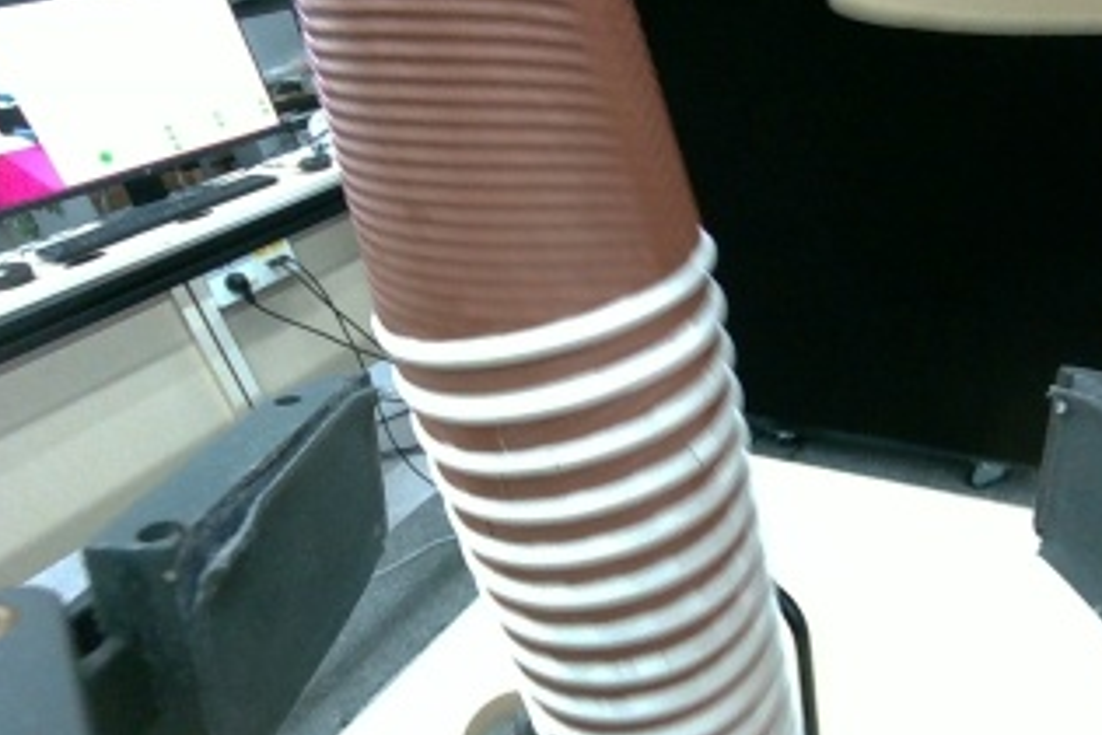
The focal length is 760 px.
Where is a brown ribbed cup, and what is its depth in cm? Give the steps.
Position in the image: (512, 180)
Edges: (337, 146), (648, 64)
Size in the image = sqrt((648 - 337)^2 + (146 - 64)^2) = 322 px
Real size: about 6.8 cm
Distance from the camera = focal length * real size / size in the image = 760 * 6.8 / 322 = 16.0 cm
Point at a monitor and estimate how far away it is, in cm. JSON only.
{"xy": [85, 85], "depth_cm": 145.1}
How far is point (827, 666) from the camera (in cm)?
38.4
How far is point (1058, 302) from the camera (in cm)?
47.5
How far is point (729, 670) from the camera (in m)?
0.213
